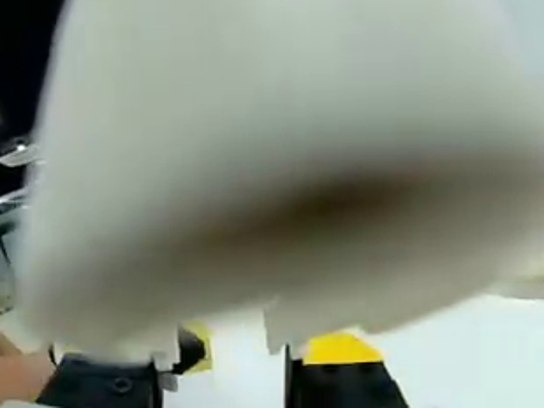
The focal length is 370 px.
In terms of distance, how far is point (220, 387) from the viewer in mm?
318

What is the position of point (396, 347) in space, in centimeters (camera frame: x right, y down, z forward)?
(10.5, 12.0, 28.1)

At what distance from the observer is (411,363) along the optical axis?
0.25 m

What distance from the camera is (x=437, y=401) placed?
196mm

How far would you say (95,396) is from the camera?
0.07 metres

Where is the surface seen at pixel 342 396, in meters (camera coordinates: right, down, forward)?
(0.017, 0.043, 0.075)

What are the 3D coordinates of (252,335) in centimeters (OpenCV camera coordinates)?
(-1.9, 15.5, 42.1)

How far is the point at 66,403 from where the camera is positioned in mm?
61

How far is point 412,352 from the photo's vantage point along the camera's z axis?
0.26m

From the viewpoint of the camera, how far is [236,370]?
0.35 metres

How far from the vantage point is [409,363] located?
25.3 centimetres

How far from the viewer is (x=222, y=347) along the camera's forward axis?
16.21 inches
